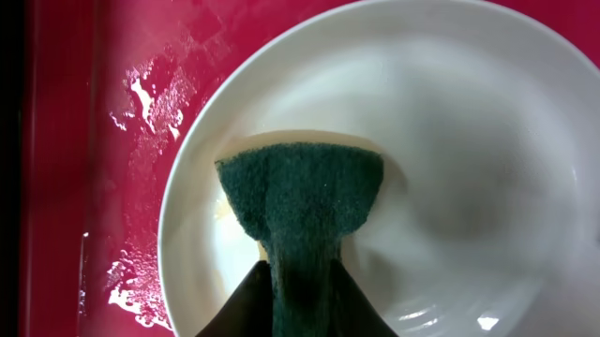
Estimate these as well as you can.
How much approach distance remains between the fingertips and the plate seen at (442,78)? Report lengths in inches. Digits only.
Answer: 2.0
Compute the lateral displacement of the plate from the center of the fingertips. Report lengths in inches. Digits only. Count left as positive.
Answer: -2.2
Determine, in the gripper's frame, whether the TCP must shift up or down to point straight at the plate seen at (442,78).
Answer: up
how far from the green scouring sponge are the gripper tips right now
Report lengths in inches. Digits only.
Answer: 1.2
